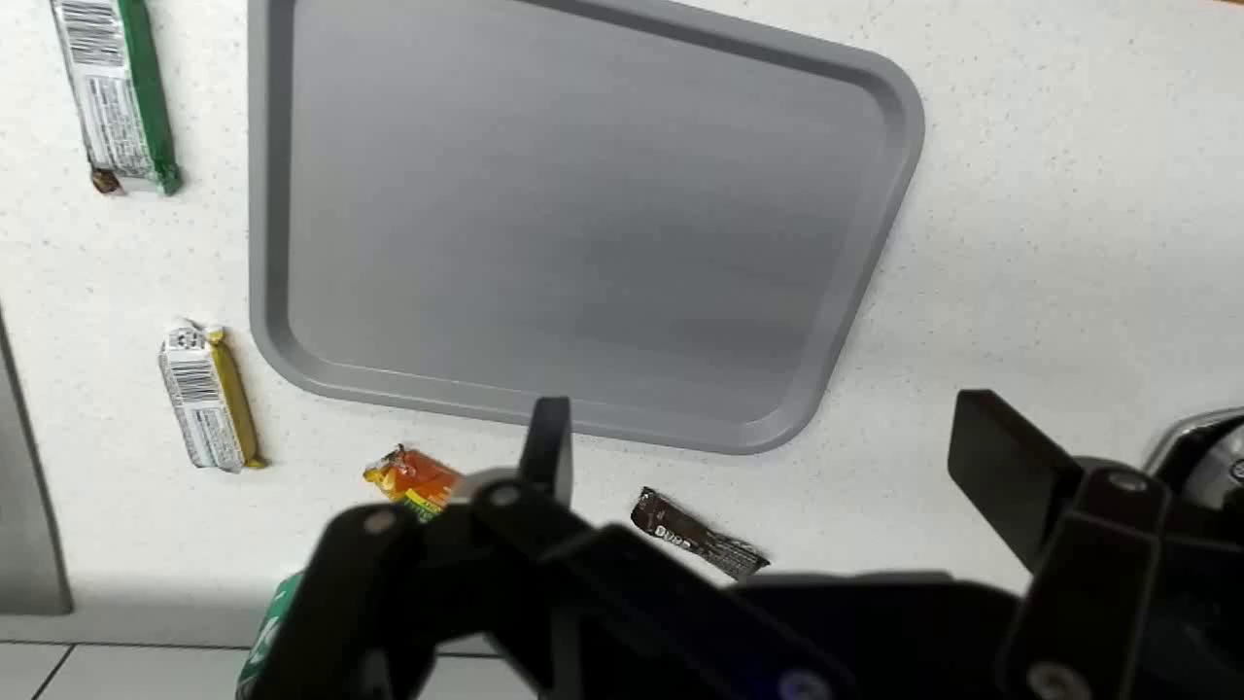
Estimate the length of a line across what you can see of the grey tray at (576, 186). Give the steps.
True span ≈ 41.5 cm
Edges: (250, 164), (879, 252)
Apparent span = √((879 − 250)² + (252 − 164)²) = 635 px
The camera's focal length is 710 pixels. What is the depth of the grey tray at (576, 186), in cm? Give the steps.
Distance = focal length × true span ÷ apparent span = 710 × 41.5 ÷ 635 = 46.4 cm
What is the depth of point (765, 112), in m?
0.459
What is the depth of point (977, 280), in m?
0.530
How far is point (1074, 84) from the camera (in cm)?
47.0
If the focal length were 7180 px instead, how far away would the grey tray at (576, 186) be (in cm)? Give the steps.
Distance = focal length × true span ÷ apparent span = 7180 × 41.5 ÷ 635 = 469.2 cm
